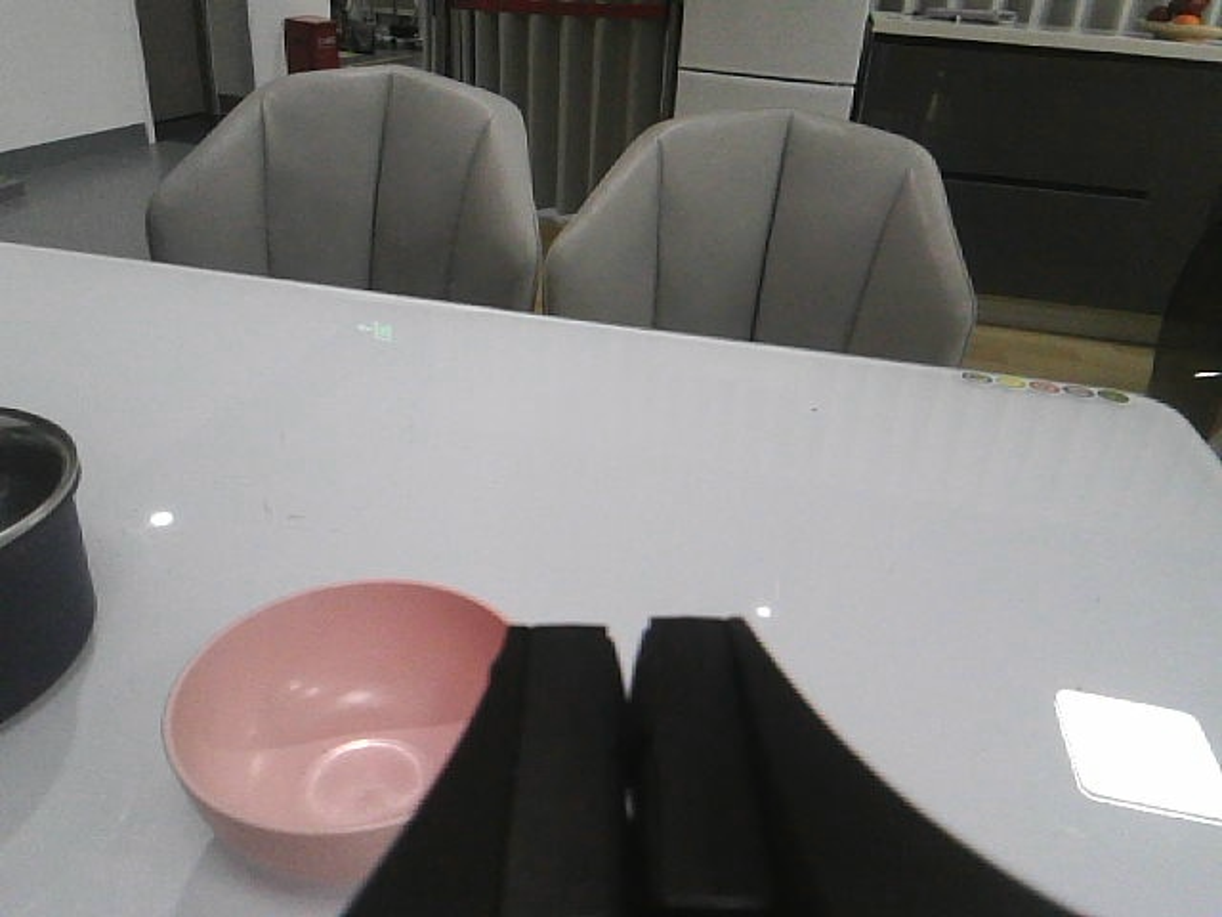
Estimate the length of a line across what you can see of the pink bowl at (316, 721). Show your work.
True size ≈ 13.0 cm
Edge pixels: (231, 847), (401, 581)
Size in pixels = √((401 - 231)² + (847 - 581)²) = 316 px
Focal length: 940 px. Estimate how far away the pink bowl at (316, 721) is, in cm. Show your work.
Depth = focal length · true size / size in pixels = 940 · 13.0 / 316 = 38.7 cm
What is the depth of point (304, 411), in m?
0.692
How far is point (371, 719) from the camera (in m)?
0.401
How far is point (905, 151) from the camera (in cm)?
108.3
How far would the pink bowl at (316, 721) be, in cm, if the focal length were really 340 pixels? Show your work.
Depth = focal length · true size / size in pixels = 340 · 13.0 / 316 = 14.0 cm
